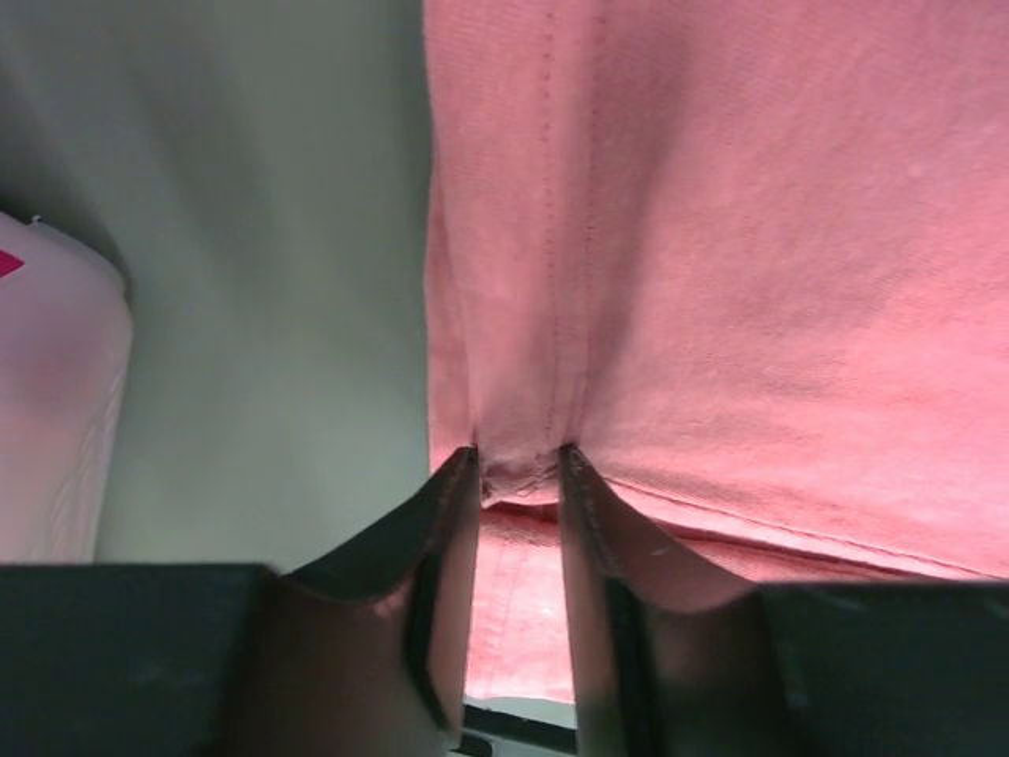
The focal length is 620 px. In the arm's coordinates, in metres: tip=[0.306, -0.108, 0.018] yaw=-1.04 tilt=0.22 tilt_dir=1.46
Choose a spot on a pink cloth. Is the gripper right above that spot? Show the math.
Pink cloth: at (719, 259)
Where the gripper would land: (516, 458)
Offset right in the picture ≈ 0.036 m
Offset up in the picture ≈ 0.060 m
Picture right, in the arm's axes = (cos(yaw), sin(yaw)) = (cos(-1.04), sin(-1.04)) = (0.506, -0.862)
Picture up, in the arm's axes = (-sin(yaw), cos(yaw)) = (0.862, 0.506)
Move = offset right · picture right + offset up · picture up = 0.036 · (0.506, -0.862) + 0.060 · (0.862, 0.506) = (0.070, -0.001) m
New position = tip + move = (0.306, -0.108) + (0.070, -0.001) = (0.376, -0.109) m
Distance to move = √(0.070² + (-0.001)²) = 0.070 m
Lined up (within 0.02 m)? 0.070 ≥ 0.02, so no
